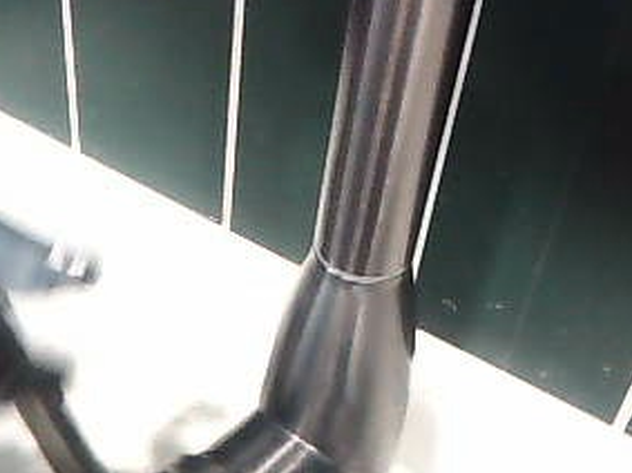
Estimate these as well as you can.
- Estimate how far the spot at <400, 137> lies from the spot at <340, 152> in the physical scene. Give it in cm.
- My estimate is 1.5 centimeters.
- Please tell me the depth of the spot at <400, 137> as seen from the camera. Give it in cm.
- 21.9 centimeters from the camera.
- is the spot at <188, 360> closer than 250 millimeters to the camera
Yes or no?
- no
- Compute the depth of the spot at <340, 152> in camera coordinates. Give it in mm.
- About 227 millimeters.
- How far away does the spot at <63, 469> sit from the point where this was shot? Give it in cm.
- Somewhere near 23.8 centimeters.
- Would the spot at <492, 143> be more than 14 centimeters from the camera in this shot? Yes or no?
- yes
